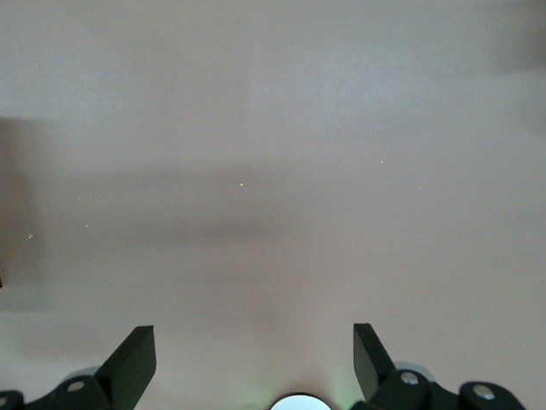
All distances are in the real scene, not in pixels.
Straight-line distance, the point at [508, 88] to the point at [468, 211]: 208 millimetres.
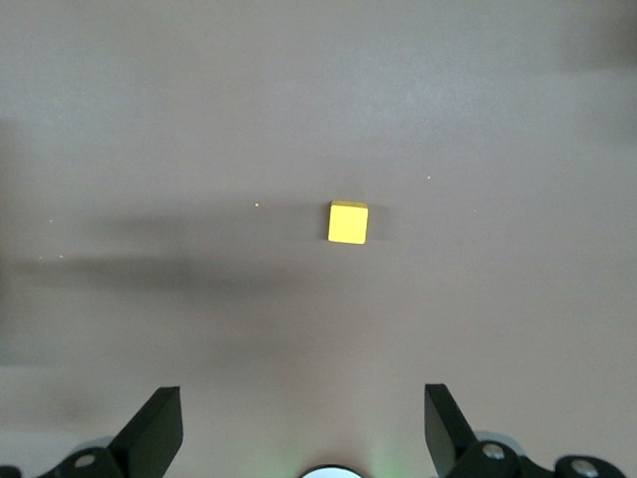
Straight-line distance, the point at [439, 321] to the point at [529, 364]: 162 millimetres.
